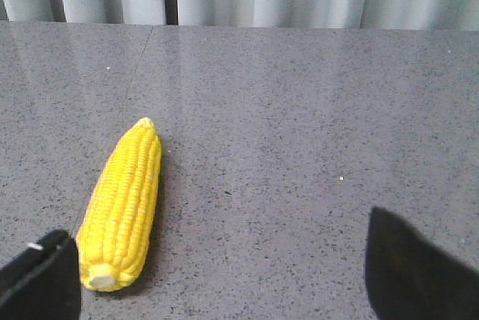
Prompt: sideways offset the corn vs gripper
(in millimetres)
Response: left 72 mm

